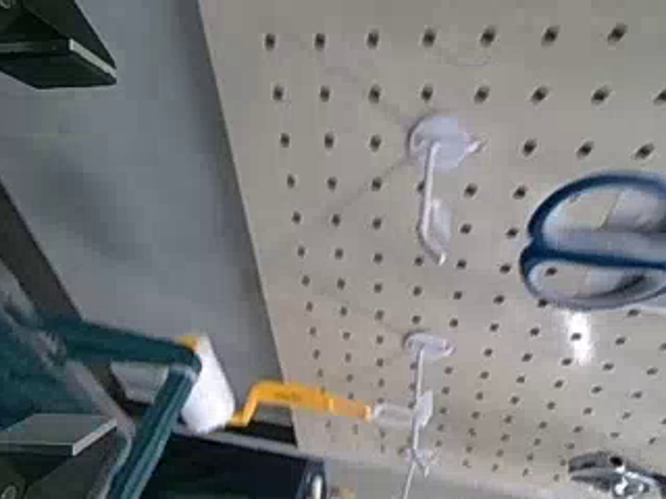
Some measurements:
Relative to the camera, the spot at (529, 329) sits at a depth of 0.331m.
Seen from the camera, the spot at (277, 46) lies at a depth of 0.251m.
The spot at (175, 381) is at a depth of 0.255m.
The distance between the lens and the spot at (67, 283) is 0.483m.
